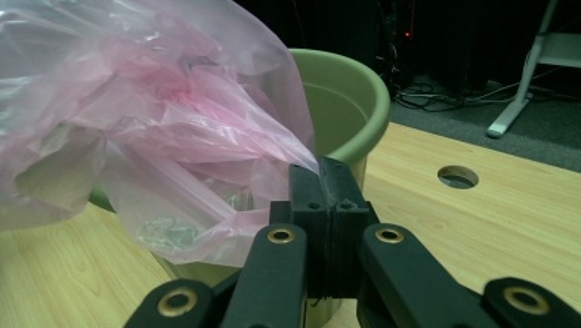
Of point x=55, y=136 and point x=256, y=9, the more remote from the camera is point x=256, y=9.
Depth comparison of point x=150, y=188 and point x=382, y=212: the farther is point x=382, y=212.
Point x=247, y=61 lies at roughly 0.14 m from the camera.
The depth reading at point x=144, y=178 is 0.13 m.
